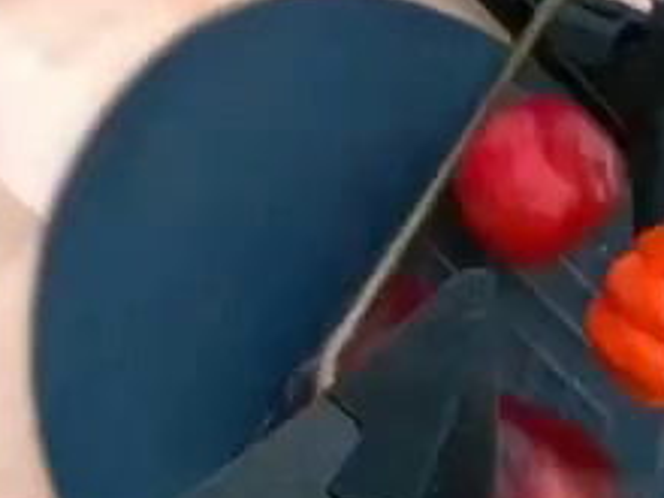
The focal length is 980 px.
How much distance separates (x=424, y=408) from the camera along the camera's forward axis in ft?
0.242

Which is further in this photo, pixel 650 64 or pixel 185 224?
pixel 185 224

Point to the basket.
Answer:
(433,236)

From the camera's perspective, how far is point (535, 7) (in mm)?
555

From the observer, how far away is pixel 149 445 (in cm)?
38.6

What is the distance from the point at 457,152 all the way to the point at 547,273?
0.087 metres

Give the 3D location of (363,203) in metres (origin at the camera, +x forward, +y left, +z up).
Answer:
(0.471, -0.017, 0.022)

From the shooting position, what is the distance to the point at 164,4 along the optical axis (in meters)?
0.454

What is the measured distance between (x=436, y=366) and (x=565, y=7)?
346 mm

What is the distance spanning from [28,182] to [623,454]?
0.312 meters

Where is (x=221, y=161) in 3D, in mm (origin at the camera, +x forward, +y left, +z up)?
(440, 46, 39)

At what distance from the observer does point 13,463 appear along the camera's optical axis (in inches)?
14.38

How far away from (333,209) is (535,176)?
0.312 ft

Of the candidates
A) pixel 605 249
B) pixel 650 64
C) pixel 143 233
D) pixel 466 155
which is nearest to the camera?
pixel 650 64

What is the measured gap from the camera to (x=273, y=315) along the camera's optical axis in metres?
0.429

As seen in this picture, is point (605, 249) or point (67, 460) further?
point (605, 249)

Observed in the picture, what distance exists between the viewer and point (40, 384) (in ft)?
1.231

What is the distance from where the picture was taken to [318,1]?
0.496 meters
